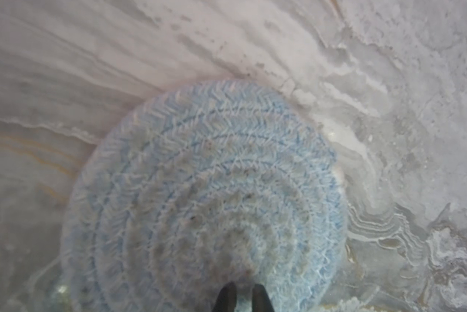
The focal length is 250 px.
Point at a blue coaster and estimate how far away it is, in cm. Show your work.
Location: (208, 200)
Edge pixels: (61, 257), (344, 197)
Size in the image = sqrt((344 - 61)**2 + (257 - 197)**2) = 289 px
Real size ~ 10.6 cm
Depth = focal length * real size / size in the image = 250 * 10.6 / 289 = 9.2 cm
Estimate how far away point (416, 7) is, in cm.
10.1
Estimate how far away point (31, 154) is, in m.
0.071
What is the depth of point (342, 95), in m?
0.099
